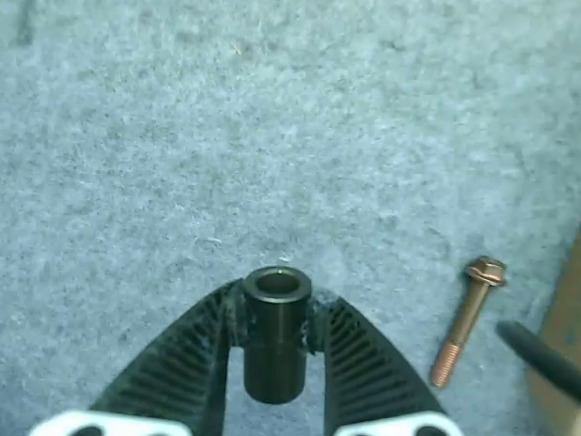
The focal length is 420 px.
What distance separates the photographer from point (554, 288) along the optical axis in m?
0.215

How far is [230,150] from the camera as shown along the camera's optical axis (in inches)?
8.86

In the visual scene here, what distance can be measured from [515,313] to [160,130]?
211 millimetres

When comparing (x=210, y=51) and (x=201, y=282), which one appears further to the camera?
(x=201, y=282)

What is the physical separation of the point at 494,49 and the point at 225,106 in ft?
0.441

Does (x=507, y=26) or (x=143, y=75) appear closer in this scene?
(x=507, y=26)

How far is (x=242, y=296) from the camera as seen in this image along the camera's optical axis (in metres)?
0.111

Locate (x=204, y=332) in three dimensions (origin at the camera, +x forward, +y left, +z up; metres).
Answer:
(0.097, 0.020, -0.026)

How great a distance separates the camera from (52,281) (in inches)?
9.93

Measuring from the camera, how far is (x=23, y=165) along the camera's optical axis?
242 mm

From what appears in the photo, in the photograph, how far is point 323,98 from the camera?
21.4 centimetres

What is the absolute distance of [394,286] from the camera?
0.742 ft

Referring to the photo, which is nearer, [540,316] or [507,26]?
[507,26]

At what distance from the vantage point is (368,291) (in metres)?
0.229

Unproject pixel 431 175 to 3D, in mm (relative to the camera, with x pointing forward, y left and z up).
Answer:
(213, -72, 22)

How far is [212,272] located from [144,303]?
0.149 ft

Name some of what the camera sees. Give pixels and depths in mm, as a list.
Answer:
- black sleeve (274,333): 106 mm
- cardboard box (568,314): 200 mm
- copper bolt (467,319): 215 mm

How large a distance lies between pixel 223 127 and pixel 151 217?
6.5 cm
